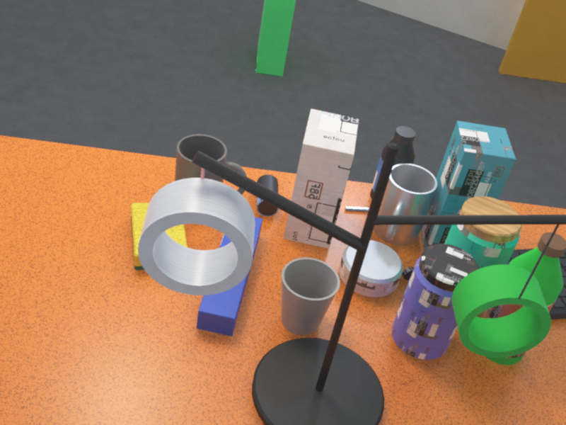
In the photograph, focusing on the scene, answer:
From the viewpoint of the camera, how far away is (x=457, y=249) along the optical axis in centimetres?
87.3

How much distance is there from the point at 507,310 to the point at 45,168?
68.9 cm

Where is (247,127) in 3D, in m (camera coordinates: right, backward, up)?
(-0.135, -2.737, 0.323)

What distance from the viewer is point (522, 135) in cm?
300.1

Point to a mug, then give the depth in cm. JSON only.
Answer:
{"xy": [405, 202], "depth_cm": 102.2}

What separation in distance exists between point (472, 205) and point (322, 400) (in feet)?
1.04

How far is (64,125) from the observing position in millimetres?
2569

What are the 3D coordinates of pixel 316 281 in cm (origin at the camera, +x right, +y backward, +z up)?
(4.3, -92.6, -8.8)

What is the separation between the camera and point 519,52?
3.32 meters

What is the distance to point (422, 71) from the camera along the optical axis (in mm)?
3297

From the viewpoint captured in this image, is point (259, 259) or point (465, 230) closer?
point (465, 230)

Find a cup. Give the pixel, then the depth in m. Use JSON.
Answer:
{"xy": [310, 285], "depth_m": 0.932}

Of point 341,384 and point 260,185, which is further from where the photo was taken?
point 341,384

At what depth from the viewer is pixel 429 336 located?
880mm

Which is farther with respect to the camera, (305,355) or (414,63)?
(414,63)

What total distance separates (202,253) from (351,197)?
48.5 cm

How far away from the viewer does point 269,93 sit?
294.6 centimetres

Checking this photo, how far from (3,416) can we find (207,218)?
34.8 centimetres

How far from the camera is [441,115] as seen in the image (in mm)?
3027
